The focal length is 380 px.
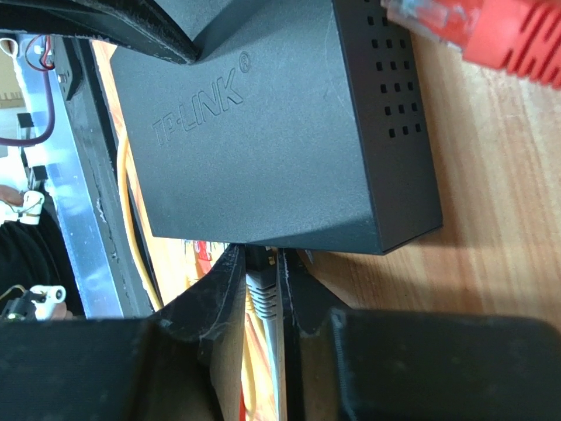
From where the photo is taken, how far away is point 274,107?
10.1 centimetres

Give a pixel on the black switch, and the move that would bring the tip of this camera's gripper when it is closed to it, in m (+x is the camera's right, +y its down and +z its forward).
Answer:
[277,131], offset (0.008, -0.038, -0.047)

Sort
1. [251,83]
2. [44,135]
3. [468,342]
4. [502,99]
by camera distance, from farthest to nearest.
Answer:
[44,135]
[251,83]
[502,99]
[468,342]

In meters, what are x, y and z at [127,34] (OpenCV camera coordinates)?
(-0.047, -0.054, 0.113)

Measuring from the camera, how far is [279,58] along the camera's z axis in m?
0.095

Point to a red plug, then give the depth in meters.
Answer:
(523, 40), 0.068 meters

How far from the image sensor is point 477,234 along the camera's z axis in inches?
3.61

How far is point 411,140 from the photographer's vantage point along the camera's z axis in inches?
3.56

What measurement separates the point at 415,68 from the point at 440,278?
0.178 feet

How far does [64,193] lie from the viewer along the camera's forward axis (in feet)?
1.930

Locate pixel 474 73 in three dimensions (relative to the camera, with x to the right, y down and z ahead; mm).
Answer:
(42, -30, 83)

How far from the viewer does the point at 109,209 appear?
1.226 feet

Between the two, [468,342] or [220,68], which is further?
[220,68]

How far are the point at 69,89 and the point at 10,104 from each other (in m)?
3.680

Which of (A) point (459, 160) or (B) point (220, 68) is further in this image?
(B) point (220, 68)

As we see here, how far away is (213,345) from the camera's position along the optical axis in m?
0.060

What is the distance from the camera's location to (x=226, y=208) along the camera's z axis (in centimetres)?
13.4

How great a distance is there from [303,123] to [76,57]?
13.34 inches

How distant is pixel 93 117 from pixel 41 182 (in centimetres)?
52.4

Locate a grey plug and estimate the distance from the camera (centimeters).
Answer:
(263, 296), 14.2 centimeters
